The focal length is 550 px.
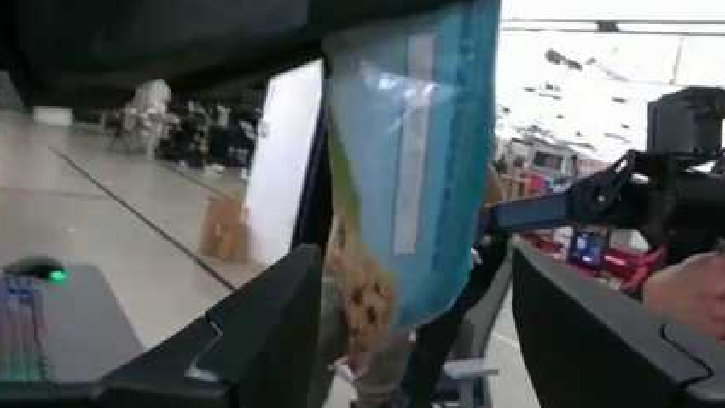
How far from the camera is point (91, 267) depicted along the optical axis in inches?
51.10

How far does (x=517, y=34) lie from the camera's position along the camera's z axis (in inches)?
167.46

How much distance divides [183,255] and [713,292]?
408.4 cm

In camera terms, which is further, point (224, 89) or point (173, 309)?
point (173, 309)

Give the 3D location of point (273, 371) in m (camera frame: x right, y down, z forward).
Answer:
(-0.012, 0.022, 0.074)

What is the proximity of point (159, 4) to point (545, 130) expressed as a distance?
448.8 centimetres

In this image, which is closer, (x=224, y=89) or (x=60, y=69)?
(x=60, y=69)

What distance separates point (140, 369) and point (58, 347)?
99.3 centimetres

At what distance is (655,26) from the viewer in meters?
3.738

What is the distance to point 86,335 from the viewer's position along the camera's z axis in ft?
3.214

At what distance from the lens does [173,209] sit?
510.2 centimetres

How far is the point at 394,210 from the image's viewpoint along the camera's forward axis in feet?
0.365

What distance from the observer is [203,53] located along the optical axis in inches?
3.60

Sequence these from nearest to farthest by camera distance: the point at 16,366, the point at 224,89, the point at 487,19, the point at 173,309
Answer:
1. the point at 487,19
2. the point at 224,89
3. the point at 16,366
4. the point at 173,309

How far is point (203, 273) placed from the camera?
3937 mm

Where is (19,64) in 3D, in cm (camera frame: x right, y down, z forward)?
(-5.4, -2.2, 8.5)

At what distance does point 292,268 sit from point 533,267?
41 mm
